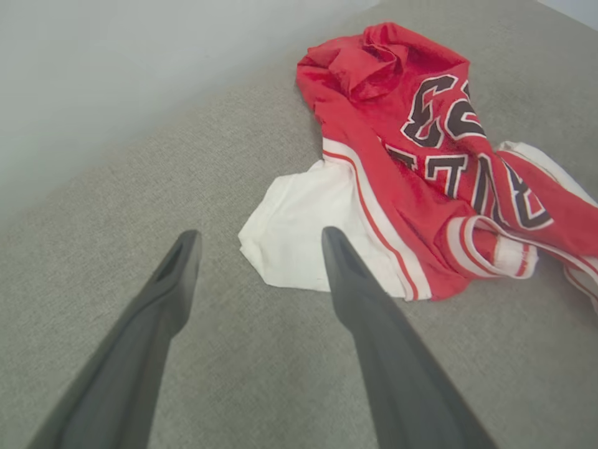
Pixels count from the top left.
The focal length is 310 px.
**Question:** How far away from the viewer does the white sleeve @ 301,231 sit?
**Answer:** 23 cm.

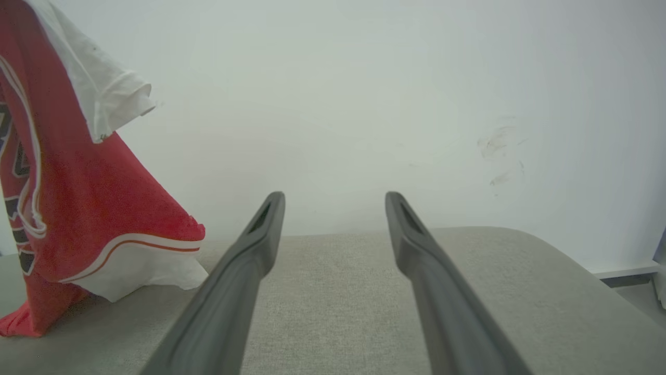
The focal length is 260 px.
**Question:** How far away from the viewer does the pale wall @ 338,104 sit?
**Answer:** 55 cm.

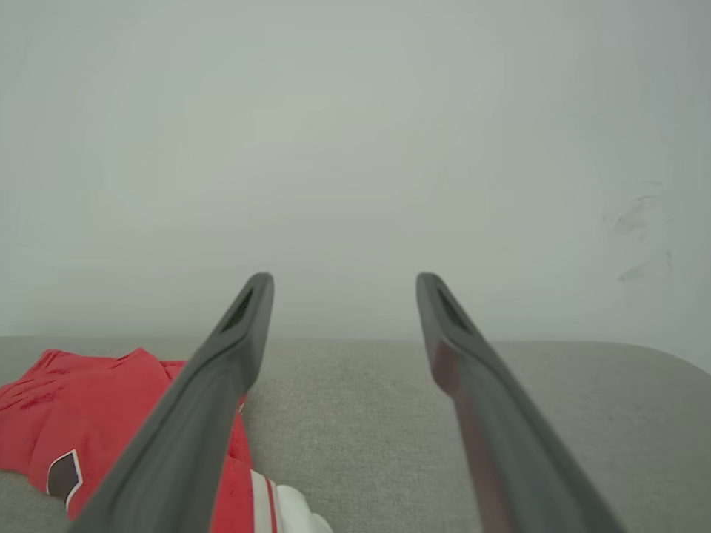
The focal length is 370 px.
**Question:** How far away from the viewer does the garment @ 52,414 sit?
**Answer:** 30 cm.

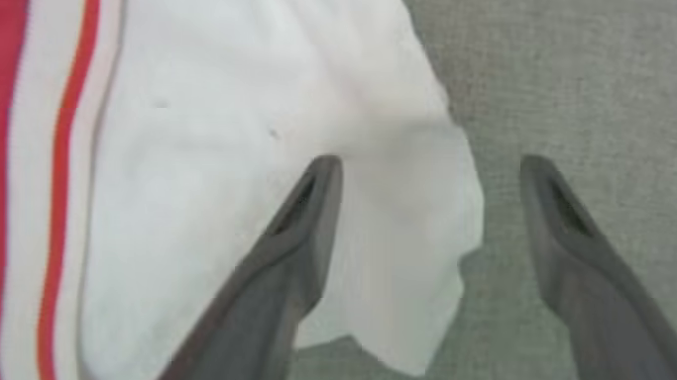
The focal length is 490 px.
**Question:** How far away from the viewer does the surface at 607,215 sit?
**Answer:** 14 cm.

